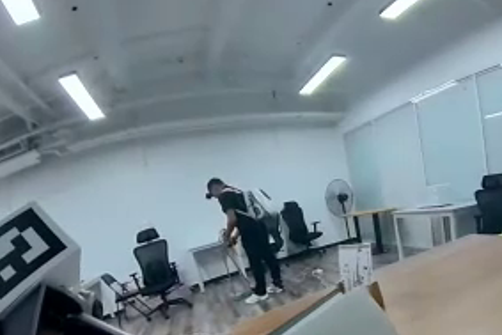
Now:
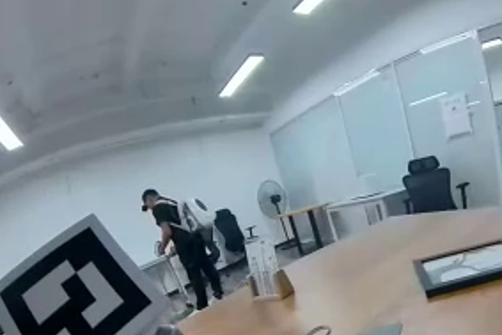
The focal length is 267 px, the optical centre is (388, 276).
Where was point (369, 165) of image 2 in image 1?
[441, 175]
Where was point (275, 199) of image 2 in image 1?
[342, 198]
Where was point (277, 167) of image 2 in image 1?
[348, 167]
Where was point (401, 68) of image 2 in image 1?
[482, 80]
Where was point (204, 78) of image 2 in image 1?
[286, 74]
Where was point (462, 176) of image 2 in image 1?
out of view
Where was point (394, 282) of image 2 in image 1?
[499, 315]
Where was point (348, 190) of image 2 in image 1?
[417, 198]
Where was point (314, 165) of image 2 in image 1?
[385, 169]
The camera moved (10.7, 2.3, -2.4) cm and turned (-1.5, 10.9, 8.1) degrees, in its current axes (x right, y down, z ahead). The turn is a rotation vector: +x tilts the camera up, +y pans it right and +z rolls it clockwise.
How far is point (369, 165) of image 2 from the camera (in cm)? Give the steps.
Same point in image 1: (441, 175)
Lens distortion: too large to triangulate
Depth ≈ 390.8 cm
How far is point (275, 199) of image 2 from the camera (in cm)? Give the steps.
Same point in image 1: (342, 198)
Lens distortion: too large to triangulate
Depth ≈ 524.0 cm
